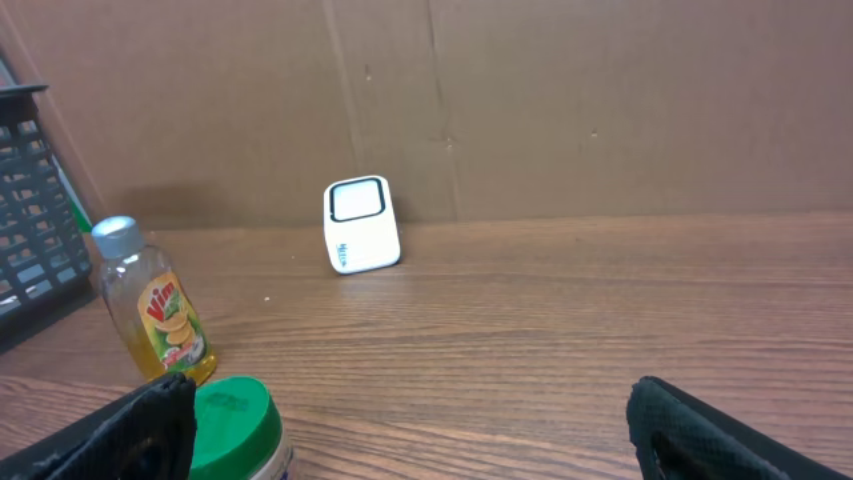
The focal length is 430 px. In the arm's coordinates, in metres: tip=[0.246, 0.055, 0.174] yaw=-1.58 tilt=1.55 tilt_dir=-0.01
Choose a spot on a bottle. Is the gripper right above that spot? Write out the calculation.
Bottle: pixel (155, 319)
Going straight down, the gripper lands: below the image
Error right in the image ≈ -0.250 m
Error up in the image ≈ 0.230 m
Image right, in the arm's axes = (cos(yaw), sin(yaw)) = (cos(-1.58), sin(-1.58)) = (-0.009, -1.000)
Image up, in the arm's axes = (-sin(yaw), cos(yaw)) = (1.000, -0.009)
Move = error right × image right + error up × image up = -0.250 × (-0.009, -1.000) + 0.230 × (1.000, -0.009) = (0.232, 0.248) m
Target = tip + move = (0.246, 0.055) + (0.232, 0.248) = (0.478, 0.303) m
Length of the move = √(0.232² + 0.248²) = 0.340 m
Lined up (within 0.02 m)? 0.340 ≥ 0.02, so no
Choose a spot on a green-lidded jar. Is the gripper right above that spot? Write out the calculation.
Green-lidded jar: pixel (244, 451)
Going straight down, the gripper lands: below the image
Error right in the image ≈ -0.112 m
Error up in the image ≈ 0.084 m
Image right, in the arm's axes = (cos(yaw), sin(yaw)) = (cos(-1.58), sin(-1.58)) = (-0.009, -1.000)
Image up, in the arm's axes = (-sin(yaw), cos(yaw)) = (1.000, -0.009)
Move = error right × image right + error up × image up = -0.112 × (-0.009, -1.000) + 0.084 × (1.000, -0.009) = (0.085, 0.111) m
Target = tip + move = (0.246, 0.055) + (0.085, 0.111) = (0.331, 0.166) m
Length of the move = √(0.085² + 0.111²) = 0.140 m
Lined up (within 0.02 m)? 0.140 ≥ 0.02, so no
